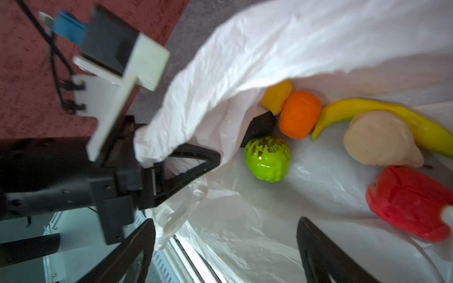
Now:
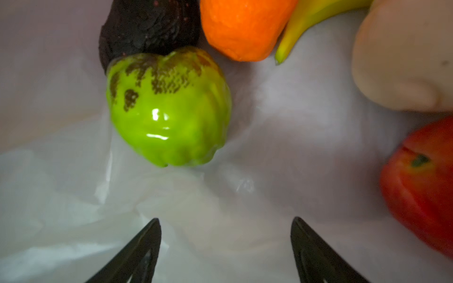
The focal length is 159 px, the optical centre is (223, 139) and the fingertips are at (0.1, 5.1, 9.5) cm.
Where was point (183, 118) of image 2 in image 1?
[276, 161]
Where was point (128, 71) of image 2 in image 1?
[259, 145]
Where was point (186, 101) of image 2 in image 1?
[277, 155]
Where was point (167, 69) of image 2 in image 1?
[272, 145]
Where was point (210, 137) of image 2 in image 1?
[284, 168]
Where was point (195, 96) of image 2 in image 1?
[280, 154]
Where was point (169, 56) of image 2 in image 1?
[271, 140]
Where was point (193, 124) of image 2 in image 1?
[279, 163]
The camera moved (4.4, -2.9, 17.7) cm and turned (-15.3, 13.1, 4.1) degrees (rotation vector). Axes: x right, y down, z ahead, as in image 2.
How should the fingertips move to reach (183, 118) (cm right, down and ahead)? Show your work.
Match in image 1: (276, 161)
Lens distortion: small
With the camera's turn undone = (276, 161) rotated by (15.3, -13.1, -4.1) degrees = (238, 116)
Shift in x = 238 - 183 = 55 px
Pixels from centre = 238 - 223 = 15 px
Depth = (focal length * move right - pixels from centre * move ahead) / shift = (159 * 4.4 - 15 * 17.7) / 55 = (699.6 - 265.5) / 55 = 434.1 / 55 = 7.9 cm
Right of the camera = (x - centre x) * depth / focal length = (183 - 223) * 7.9 / 159 = -2.0 cm
Down from the camera = (y - centre y) * depth / focal length = (118 - 139) * 7.9 / 159 = -1.0 cm
From the fingertips = (right, down, depth) - fingertips = (-2.0, -1.0, 7.9) - (0.1, 5.1, 9.5) = (-2.1, -6.1, -1.6) cm
If I closed now, would that point be between the fingertips? no
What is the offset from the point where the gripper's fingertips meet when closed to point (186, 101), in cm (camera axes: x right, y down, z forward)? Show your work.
Match in image 1: (277, 155)
Lens distortion: small
With the camera's turn undone = (277, 155) rotated by (15.3, -13.1, -4.1) degrees = (238, 110)
Shift in x = 238 - 186 = 52 px
Pixels from centre = 238 - 223 = 15 px
Depth = (focal length * move right - pixels from centre * move ahead) / shift = (159 * 4.4 - 15 * 17.7) / 52 = (699.6 - 265.5) / 52 = 434.1 / 52 = 8.3 cm
Right of the camera ~ -2.0 cm
Down from the camera ~ -1.8 cm
From the fingertips = (right, down, depth) - fingertips = (-2.0, -1.8, 8.3) - (0.1, 5.1, 9.5) = (-2.1, -6.9, -1.2) cm
If I closed now, would that point be between the fingertips? no
